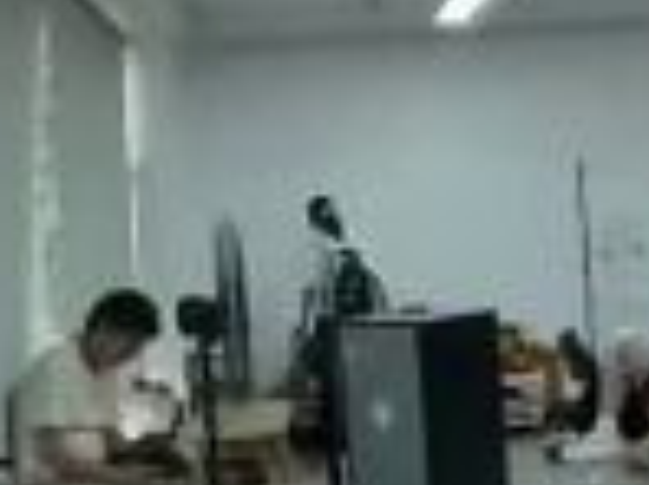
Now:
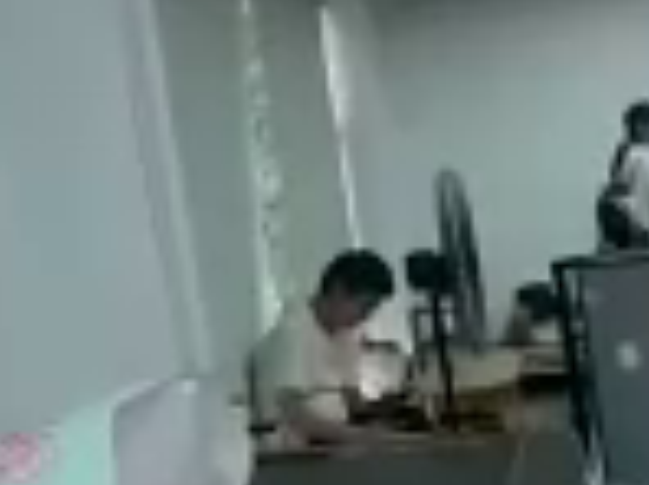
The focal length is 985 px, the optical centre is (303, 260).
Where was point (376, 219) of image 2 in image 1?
[158, 262]
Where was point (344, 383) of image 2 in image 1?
[105, 422]
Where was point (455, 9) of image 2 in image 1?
[259, 62]
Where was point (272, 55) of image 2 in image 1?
[66, 91]
